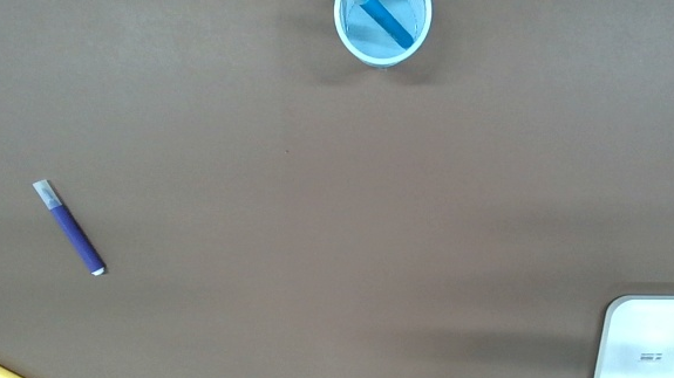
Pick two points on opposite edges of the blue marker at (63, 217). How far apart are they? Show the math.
Real span ≈ 13.4 cm
Edges: (40, 182), (101, 274)
Apparent span = √((101 - 40)² + (274 - 182)²) = 110 px
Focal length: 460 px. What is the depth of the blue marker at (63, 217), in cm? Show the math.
Distance from the camera = focal length · real span / apparent span = 460 · 13.4 / 110 = 56.0 cm
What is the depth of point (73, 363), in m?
0.63
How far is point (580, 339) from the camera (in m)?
0.62
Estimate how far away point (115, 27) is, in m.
0.51
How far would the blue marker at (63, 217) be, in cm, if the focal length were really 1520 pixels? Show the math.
Distance from the camera = focal length · real span / apparent span = 1520 · 13.4 / 110 = 185.2 cm
